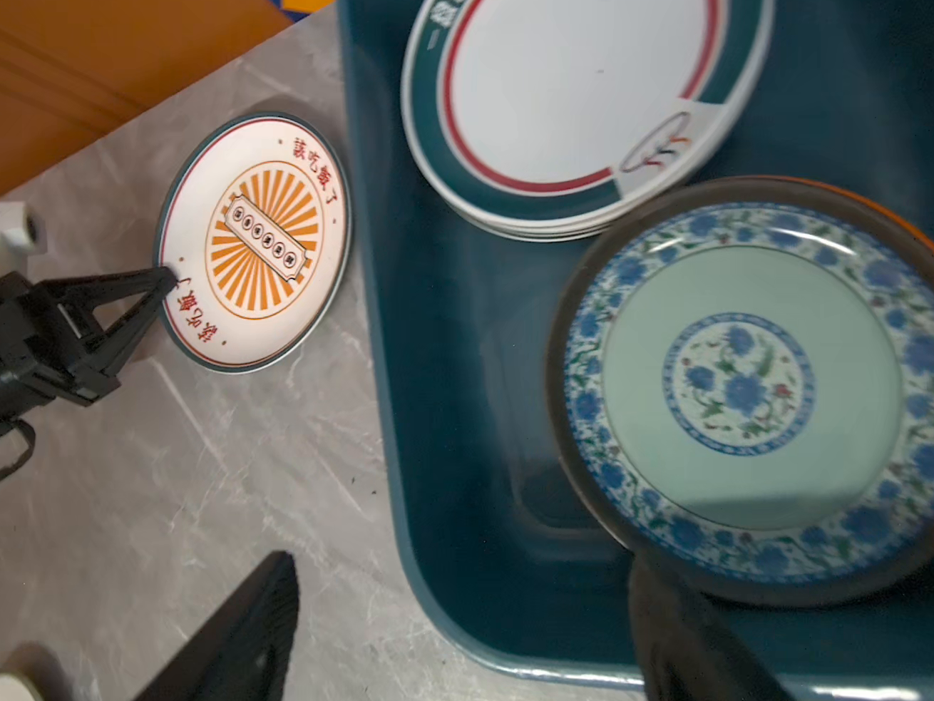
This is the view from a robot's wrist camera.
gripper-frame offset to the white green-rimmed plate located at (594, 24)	Right: 74 mm / up: 95 mm / forward: 226 mm.
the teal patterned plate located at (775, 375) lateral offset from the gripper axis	Right: 128 mm.
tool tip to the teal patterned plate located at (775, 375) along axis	96 mm.
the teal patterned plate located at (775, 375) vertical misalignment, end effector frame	Down: 24 mm.
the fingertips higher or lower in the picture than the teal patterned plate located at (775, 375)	Lower.
